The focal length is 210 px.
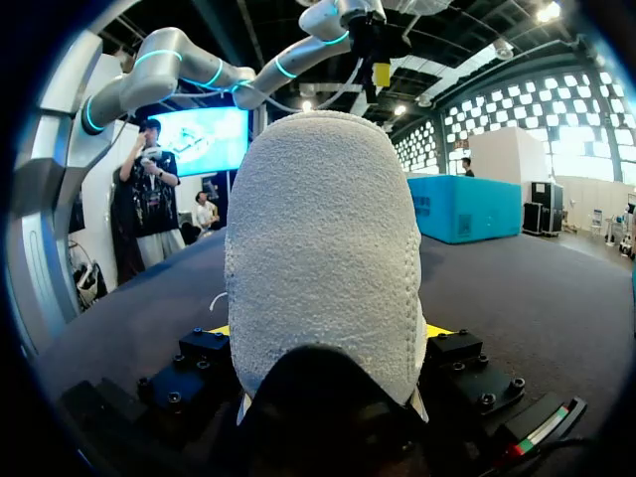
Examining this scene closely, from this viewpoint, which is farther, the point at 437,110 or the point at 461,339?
the point at 437,110

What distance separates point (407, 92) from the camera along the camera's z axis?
518.5cm

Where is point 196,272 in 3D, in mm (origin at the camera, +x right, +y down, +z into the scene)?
(-229, 48, 299)

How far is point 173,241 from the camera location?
1280 mm

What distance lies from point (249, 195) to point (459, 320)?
7.16 inches

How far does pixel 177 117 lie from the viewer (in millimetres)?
1241

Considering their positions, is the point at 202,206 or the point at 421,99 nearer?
the point at 202,206

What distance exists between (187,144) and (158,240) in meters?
0.889

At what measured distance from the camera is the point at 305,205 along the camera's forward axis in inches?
2.26

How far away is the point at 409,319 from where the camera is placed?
56 mm

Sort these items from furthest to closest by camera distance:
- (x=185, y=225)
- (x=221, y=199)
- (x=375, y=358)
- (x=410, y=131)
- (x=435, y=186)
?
(x=410, y=131), (x=221, y=199), (x=185, y=225), (x=435, y=186), (x=375, y=358)

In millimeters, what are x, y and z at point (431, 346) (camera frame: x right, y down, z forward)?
(42, 43, 73)

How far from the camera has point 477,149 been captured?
13.832 ft

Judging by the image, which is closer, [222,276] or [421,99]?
[222,276]

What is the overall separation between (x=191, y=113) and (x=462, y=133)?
6.462 metres

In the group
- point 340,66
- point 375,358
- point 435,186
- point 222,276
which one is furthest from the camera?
point 340,66

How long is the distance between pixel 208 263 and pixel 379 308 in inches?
14.90

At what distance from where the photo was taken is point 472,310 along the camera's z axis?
6.24 inches

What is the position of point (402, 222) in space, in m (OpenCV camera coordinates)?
(0.022, -0.007, 0.061)

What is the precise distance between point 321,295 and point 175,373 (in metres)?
0.064

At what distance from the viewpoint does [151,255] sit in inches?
43.46

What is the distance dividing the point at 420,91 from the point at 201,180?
6638mm

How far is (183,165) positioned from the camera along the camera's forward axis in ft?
4.599
